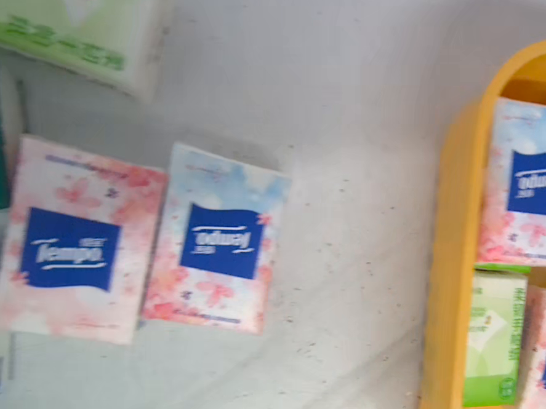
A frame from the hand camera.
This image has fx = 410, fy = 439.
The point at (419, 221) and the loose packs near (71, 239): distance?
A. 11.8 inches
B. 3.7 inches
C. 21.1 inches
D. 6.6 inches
D.
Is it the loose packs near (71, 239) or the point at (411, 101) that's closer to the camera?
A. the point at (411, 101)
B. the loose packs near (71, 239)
B.
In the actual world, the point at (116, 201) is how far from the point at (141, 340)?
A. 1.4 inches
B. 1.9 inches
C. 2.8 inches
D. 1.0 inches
C.
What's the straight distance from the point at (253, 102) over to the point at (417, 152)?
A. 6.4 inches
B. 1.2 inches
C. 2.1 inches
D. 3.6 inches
D.
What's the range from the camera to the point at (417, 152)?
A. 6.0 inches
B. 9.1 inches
B.
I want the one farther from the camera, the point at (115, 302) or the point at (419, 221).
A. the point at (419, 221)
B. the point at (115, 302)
A.
